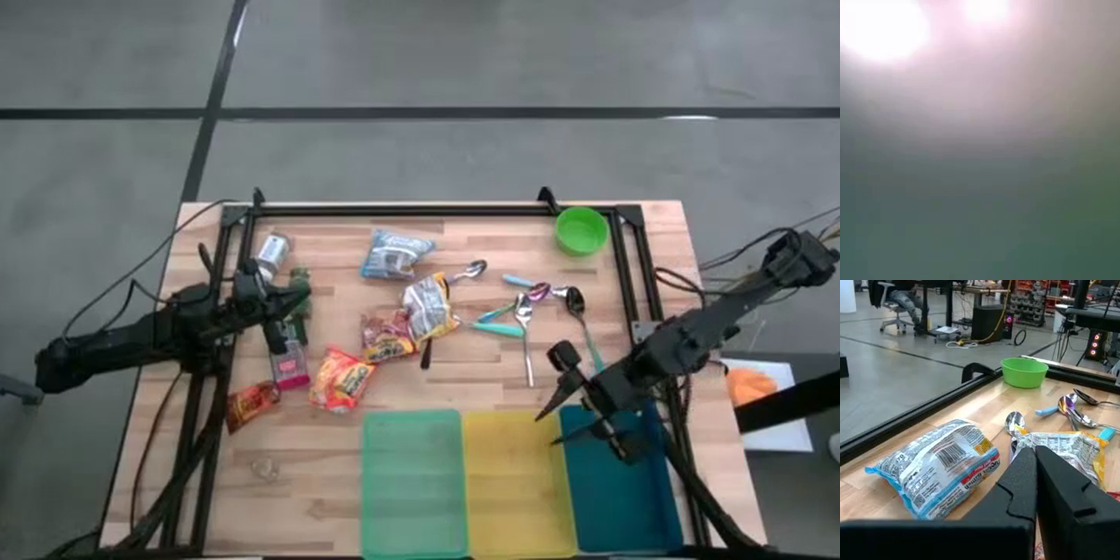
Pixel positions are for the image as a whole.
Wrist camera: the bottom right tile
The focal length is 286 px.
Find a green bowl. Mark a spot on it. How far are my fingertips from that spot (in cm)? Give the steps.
Where the fingertips would meet: pixel (1032, 458), depth ~ 11.0 cm
Green bowl: pixel (1023, 371), depth ~ 68.9 cm
Forward = object depth - fingertip depth = 68.9 - 11.0 = 57.9 cm
Right of the fingertips ~ 3.2 cm
Down from the fingertips ~ -10.7 cm
Distance = sqrt(forward**2 + right**2 + down**2) = sqrt(57.9**2 + 3.2**2 + (-10.7)**2) = 59.0 cm
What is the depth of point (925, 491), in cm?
28.7
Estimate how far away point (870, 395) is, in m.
2.514
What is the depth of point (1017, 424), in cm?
49.4
